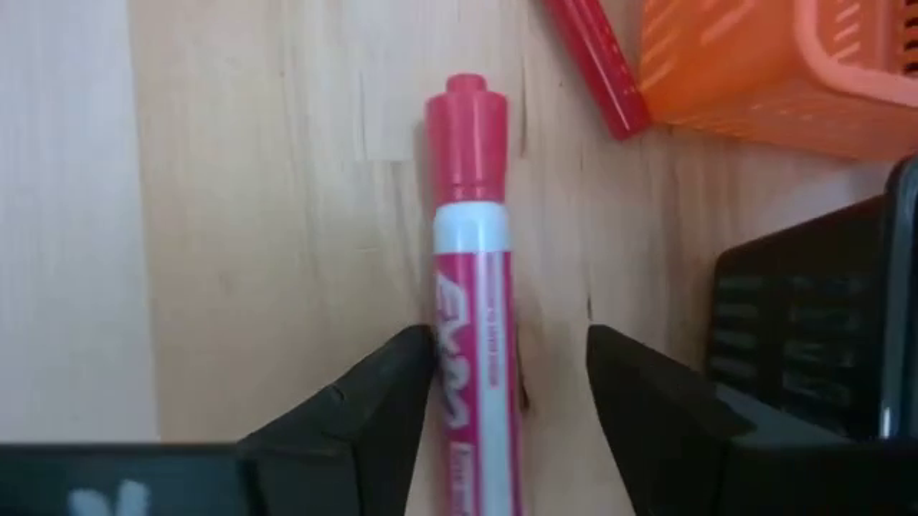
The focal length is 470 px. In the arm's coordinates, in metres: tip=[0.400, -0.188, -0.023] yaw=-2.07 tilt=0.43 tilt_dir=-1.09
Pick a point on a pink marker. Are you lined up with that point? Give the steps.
Pink marker: pixel (474, 316)
Going straight down, the gripper lands at: (505, 339)
Error right in the picture ~ -0.014 m
Error up in the picture ~ 0.009 m
Picture right, in the arm's axes = (cos(yaw), sin(yaw)) = (cos(-2.07), sin(-2.07)) = (-0.479, -0.878)
Picture up, in the arm's axes = (-sin(yaw), cos(yaw)) = (0.878, -0.479)
Move = error right * picture right + error up * picture up = -0.014 * (-0.479, -0.878) + 0.009 * (0.878, -0.479) = (0.015, 0.008) m
Target = tip + move = (0.400, -0.188) + (0.015, 0.008) = (0.415, -0.180) m
Length of the move = sqrt(0.015**2 + 0.008**2) = 0.017 m
Lined up (within 0.02 m)? 0.017 < 0.02, so yes
